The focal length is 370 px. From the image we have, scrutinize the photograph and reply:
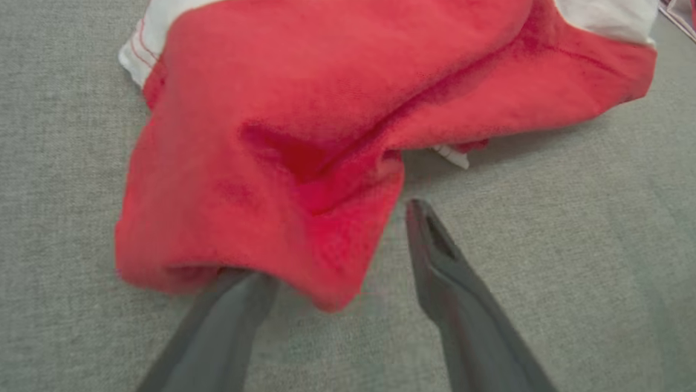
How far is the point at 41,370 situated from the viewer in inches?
3.98

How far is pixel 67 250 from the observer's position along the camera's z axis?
0.115 m

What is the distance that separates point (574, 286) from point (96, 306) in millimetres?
192

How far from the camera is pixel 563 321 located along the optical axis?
16.0 centimetres

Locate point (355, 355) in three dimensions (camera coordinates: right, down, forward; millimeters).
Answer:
(3, 57, 129)

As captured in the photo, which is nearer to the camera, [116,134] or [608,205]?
[116,134]

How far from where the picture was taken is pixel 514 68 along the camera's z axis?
15.7cm

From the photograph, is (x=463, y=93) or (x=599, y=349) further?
(x=599, y=349)

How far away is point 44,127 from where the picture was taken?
131 millimetres

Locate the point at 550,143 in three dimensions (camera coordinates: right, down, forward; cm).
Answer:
(11.0, -2.8, 19.8)

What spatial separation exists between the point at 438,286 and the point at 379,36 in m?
0.077

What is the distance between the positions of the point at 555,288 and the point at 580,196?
55 millimetres

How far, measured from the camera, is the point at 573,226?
0.179 metres

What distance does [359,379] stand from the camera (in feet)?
0.416

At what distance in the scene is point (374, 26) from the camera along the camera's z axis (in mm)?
116

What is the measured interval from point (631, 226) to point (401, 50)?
0.542ft

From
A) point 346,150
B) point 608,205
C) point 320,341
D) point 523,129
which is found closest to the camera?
point 346,150

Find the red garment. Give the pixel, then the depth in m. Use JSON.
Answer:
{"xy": [336, 83], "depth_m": 0.099}
